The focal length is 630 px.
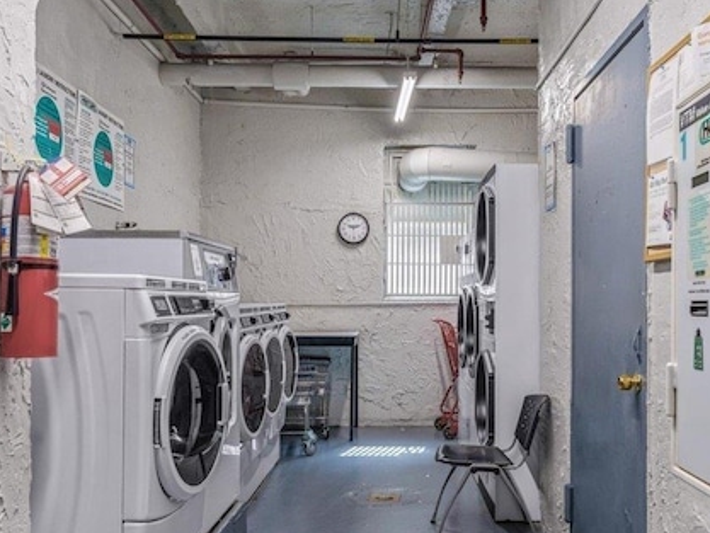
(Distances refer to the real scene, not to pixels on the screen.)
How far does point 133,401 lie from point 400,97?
3.60 metres

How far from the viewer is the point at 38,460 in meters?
1.73

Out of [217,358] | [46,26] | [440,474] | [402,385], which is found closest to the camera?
[217,358]

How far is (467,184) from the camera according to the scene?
19.8ft

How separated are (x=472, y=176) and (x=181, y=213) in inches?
101

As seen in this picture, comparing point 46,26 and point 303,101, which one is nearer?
point 46,26

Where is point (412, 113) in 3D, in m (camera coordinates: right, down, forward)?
(0.55, -1.43, 6.04)

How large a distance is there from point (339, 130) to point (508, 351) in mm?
3449

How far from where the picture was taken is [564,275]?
2861 millimetres

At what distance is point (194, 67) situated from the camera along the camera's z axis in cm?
493

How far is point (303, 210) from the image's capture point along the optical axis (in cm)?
605

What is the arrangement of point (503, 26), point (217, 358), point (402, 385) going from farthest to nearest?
point (402, 385), point (503, 26), point (217, 358)

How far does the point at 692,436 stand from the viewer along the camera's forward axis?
1071mm

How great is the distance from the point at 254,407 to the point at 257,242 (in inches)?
105

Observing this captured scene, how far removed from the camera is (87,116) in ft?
12.7

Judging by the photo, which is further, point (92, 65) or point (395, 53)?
point (395, 53)

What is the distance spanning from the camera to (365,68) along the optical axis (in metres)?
4.74

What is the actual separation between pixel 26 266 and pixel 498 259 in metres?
2.35

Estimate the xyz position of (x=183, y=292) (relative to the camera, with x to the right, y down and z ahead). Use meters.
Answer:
(-0.57, 0.09, 2.16)

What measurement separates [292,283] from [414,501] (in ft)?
9.30

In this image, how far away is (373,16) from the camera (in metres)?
5.05

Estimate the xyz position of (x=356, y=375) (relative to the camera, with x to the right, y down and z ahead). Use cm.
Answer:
(2, 100, 573)
